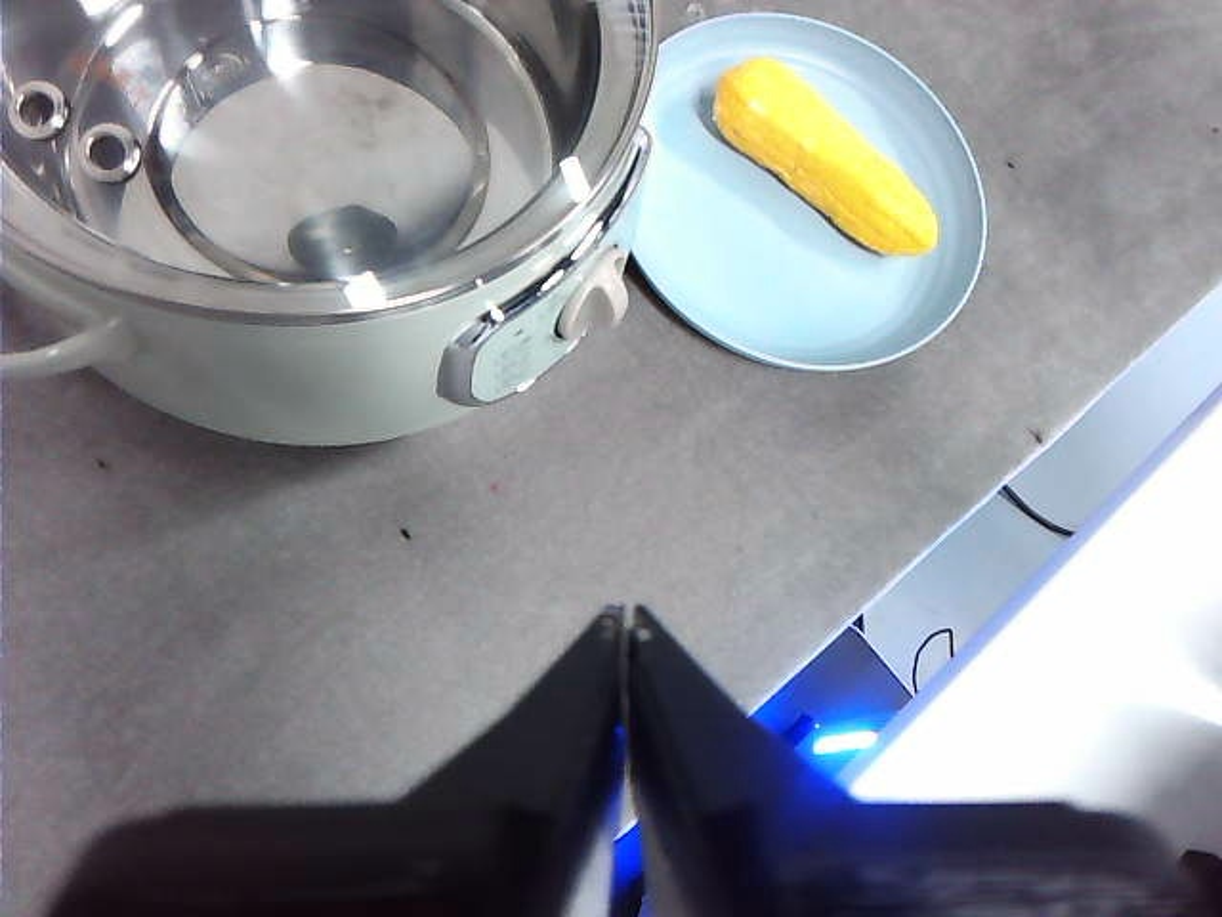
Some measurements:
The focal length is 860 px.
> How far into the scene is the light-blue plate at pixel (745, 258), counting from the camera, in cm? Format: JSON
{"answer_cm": 43.2}
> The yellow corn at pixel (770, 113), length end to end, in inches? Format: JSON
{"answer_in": 5.2}
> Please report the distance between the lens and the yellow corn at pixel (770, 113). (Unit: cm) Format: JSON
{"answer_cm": 42.4}
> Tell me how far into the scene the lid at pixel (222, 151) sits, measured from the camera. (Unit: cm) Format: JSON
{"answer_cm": 36.9}
